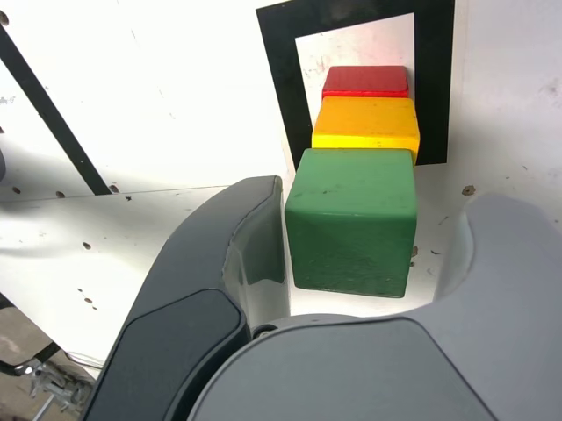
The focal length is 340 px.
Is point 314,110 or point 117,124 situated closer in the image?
point 314,110

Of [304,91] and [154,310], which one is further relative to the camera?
[304,91]

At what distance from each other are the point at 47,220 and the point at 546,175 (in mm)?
423

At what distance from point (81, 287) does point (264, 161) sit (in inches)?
12.57

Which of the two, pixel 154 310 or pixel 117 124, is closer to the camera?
pixel 154 310

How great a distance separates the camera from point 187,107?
0.230m

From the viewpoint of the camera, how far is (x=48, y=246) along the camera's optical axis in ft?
1.235

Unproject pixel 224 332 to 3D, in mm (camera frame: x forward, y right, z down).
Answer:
(66, -10, 24)

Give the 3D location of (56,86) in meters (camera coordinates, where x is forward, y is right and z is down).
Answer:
(0.243, -0.159, -0.089)

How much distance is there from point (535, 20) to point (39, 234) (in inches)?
17.56

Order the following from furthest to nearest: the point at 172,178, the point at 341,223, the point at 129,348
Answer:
the point at 172,178 → the point at 341,223 → the point at 129,348

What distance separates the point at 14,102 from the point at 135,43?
126mm

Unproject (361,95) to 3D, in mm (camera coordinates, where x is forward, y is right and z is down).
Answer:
(159, 39, -54)

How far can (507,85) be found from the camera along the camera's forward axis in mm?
178

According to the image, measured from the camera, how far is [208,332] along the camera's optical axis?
67 mm

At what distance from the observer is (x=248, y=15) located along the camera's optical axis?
0.186 metres

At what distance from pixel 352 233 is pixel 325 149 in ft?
0.139

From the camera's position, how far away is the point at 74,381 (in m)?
2.836

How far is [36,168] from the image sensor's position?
30.2 cm

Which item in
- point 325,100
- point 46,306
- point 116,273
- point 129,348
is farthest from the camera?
point 46,306

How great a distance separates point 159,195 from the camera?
28.8cm

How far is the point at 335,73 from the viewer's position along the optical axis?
18.3cm

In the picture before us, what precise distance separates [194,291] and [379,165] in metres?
0.076
